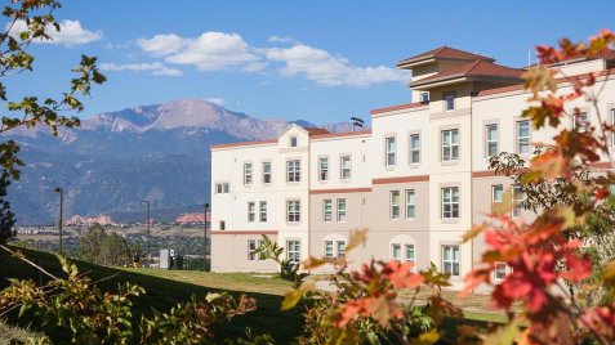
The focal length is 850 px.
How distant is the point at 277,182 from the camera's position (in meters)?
56.4

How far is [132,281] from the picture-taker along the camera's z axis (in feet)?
74.7

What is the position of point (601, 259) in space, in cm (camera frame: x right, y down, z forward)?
(486, 144, 1388)

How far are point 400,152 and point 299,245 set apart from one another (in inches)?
507

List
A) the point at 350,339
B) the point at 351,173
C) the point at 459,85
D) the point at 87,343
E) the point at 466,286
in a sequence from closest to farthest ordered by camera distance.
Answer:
the point at 466,286 < the point at 350,339 < the point at 87,343 < the point at 459,85 < the point at 351,173

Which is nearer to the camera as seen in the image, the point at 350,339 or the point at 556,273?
the point at 556,273

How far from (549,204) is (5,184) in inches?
371

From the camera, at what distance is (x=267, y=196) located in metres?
57.1

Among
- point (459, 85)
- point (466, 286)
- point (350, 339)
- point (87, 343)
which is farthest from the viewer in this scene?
point (459, 85)

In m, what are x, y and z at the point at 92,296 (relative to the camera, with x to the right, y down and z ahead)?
(-1.47, 0.85, 5.89)

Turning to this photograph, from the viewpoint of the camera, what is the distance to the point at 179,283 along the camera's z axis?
28035 millimetres

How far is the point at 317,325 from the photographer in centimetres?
605

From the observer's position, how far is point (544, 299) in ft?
7.72

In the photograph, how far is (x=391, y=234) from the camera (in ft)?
149

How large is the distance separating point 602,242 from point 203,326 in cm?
978

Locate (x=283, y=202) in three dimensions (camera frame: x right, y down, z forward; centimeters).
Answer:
(-160, 198, 5587)

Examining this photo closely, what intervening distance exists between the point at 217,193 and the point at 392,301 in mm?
59174

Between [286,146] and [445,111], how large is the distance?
55.0 feet

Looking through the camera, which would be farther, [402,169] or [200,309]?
[402,169]

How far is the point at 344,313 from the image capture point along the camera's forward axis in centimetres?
286

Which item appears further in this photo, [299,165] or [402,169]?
[299,165]

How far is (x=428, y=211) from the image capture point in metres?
42.8

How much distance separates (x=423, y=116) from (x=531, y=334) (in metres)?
40.6
